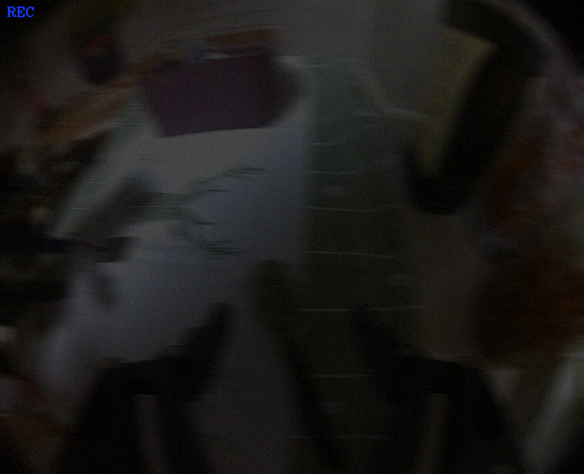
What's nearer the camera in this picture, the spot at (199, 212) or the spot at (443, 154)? The spot at (443, 154)
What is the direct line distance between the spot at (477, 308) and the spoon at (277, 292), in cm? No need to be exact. 18 centimetres
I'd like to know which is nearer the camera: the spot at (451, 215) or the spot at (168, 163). The spot at (451, 215)
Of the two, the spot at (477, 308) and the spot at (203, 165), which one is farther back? The spot at (203, 165)
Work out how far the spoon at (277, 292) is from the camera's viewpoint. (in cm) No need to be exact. 16 centimetres
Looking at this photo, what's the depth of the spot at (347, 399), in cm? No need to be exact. 12 centimetres
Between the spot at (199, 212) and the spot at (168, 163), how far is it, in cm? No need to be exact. 11 centimetres
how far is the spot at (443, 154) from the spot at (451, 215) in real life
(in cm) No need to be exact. 8 centimetres
